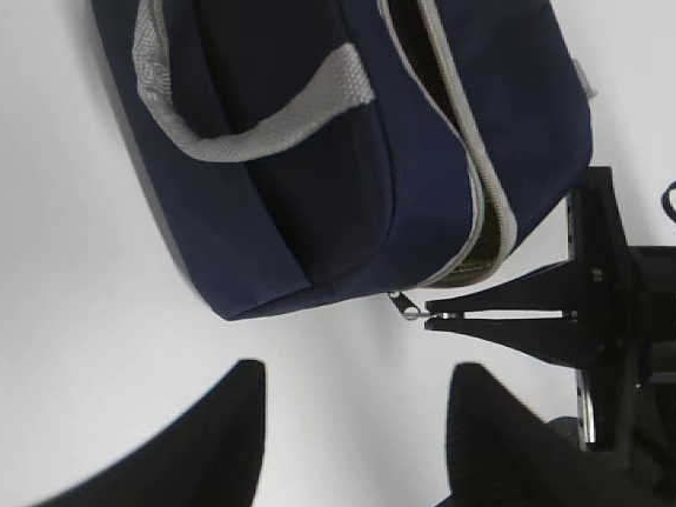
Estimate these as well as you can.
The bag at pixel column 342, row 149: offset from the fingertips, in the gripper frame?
0.2 inches left; 1.4 inches up; 4.2 inches forward
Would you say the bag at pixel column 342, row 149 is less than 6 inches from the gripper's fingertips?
yes
